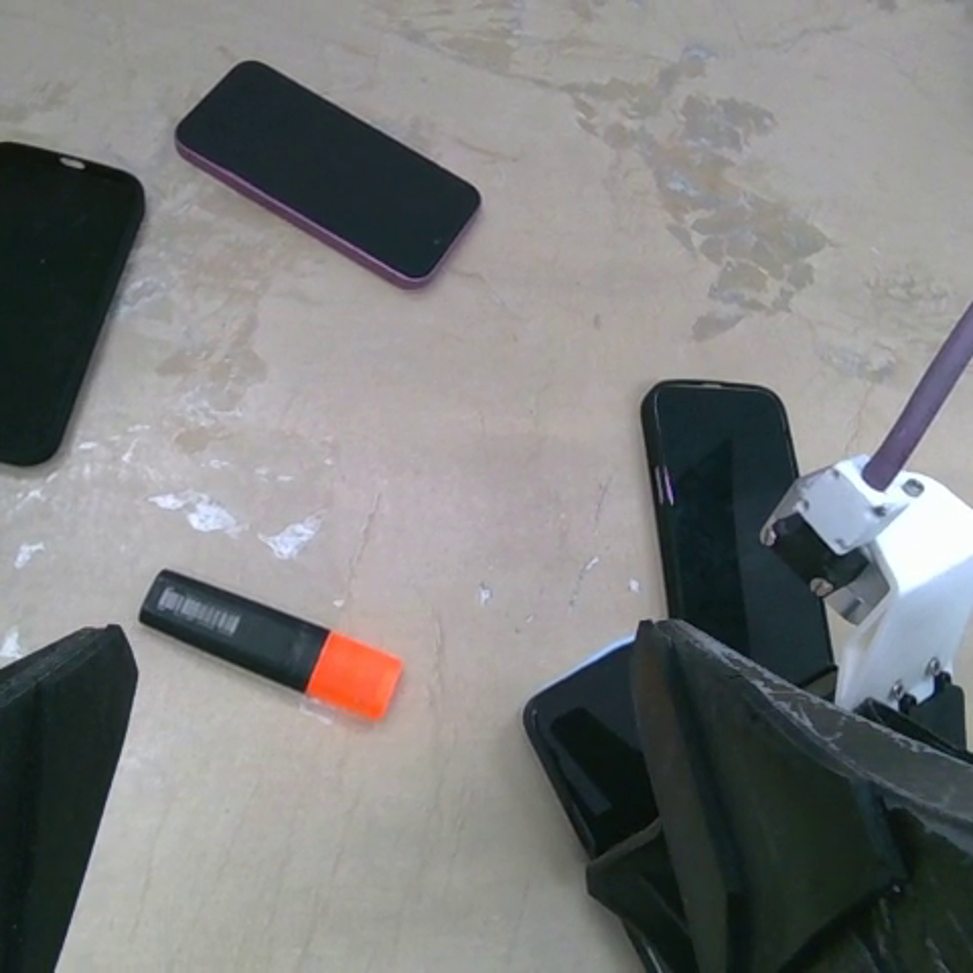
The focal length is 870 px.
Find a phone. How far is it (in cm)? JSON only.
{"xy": [264, 132], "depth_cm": 43.1}
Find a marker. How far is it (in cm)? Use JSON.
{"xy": [270, 643], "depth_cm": 34.4}
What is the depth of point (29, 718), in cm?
10.9
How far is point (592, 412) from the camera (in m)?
0.424
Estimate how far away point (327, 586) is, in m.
0.371
